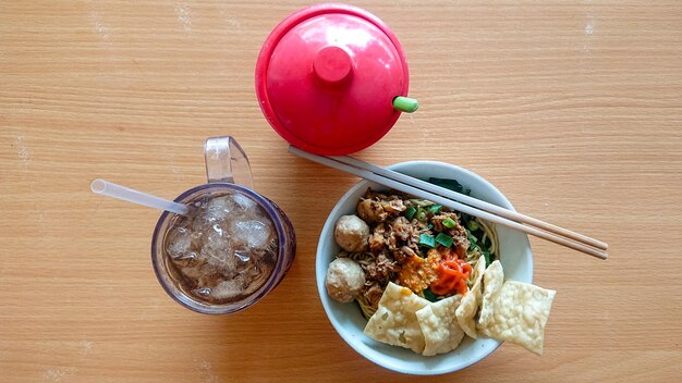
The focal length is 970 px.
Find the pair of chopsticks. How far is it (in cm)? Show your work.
Pixel: (459, 202)
Edges: (291, 146), (605, 250)
Span in the image = √((605 - 291)² + (250 - 146)²) = 331 px
True span ≈ 23.6 cm
Distance = focal length × true span / span in the image = 970 × 23.6 / 331 = 69.2 cm
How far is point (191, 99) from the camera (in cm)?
74.2
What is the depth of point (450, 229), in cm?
69.9
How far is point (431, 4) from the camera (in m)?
0.742
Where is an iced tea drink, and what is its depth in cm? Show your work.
Pixel: (221, 246)
Edges: (167, 292), (273, 202)
Span in the image = √((273 - 167)² + (292 - 202)²) = 139 px
True span ≈ 9.8 cm
Distance = focal length × true span / span in the image = 970 × 9.8 / 139 = 68.4 cm
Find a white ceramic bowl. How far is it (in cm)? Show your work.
Pixel: (352, 313)
Edges: (363, 355), (483, 178)
Span in the image = √((483 - 363)² + (355 - 178)²) = 214 px
True span ≈ 15.2 cm
Distance = focal length × true span / span in the image = 970 × 15.2 / 214 = 68.9 cm
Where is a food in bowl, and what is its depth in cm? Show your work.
Pixel: (430, 276)
Edges: (335, 231), (542, 329)
Span in the image = √((542 - 335)² + (329 - 231)²) = 229 px
True span ≈ 16.4 cm
Distance = focal length × true span / span in the image = 970 × 16.4 / 229 = 69.5 cm
